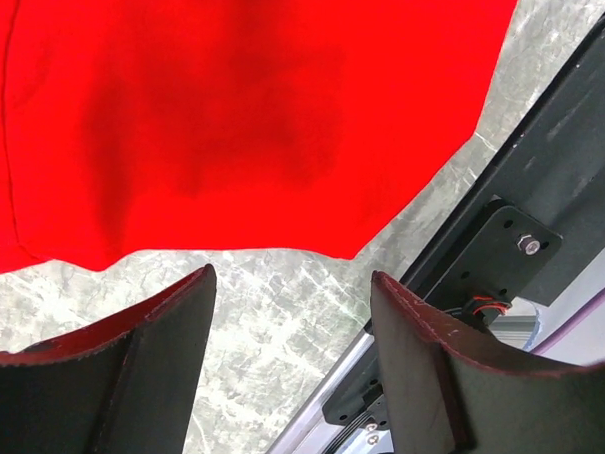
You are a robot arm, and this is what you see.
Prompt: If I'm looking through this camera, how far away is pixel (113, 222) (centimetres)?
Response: ~17.5 centimetres

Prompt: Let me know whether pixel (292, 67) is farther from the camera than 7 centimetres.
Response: Yes

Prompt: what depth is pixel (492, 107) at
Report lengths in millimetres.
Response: ~199 millimetres

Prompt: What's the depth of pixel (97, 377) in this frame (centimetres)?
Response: ~6.9 centimetres

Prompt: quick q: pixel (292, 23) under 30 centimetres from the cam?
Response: Yes

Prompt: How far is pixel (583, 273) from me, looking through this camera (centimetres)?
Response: ~27.9 centimetres

